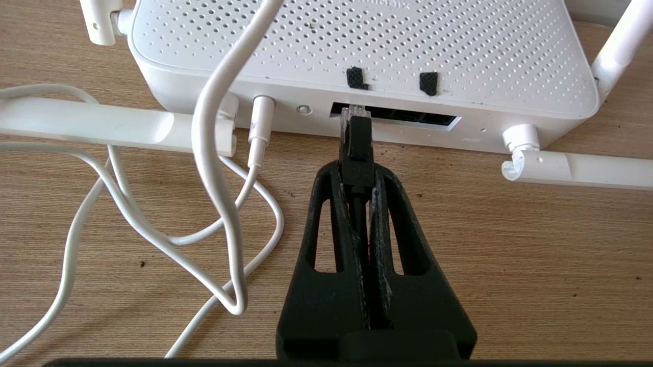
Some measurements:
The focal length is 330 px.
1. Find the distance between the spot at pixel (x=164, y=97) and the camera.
approx. 133 millimetres
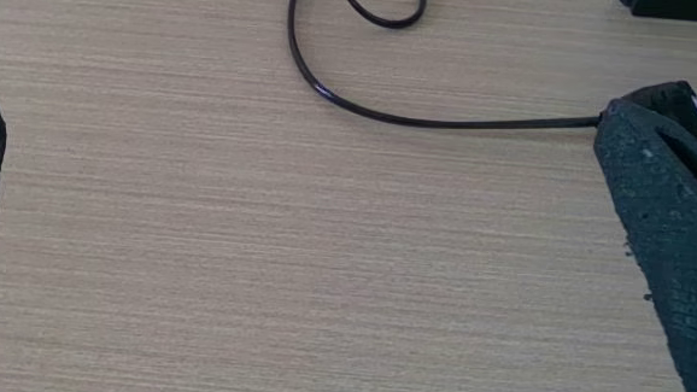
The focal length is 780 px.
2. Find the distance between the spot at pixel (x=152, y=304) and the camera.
approx. 291 millimetres
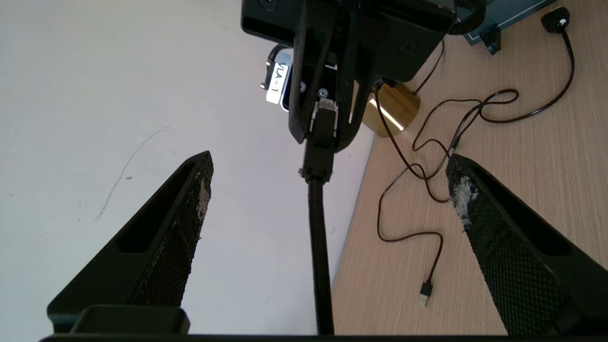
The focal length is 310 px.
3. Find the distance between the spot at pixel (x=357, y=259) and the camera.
approx. 541 millimetres
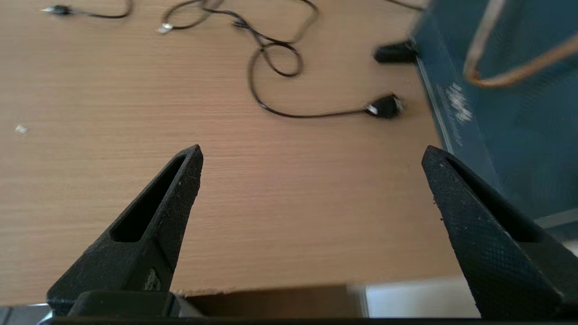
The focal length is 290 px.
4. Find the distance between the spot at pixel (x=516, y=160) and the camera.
approx. 259 millimetres
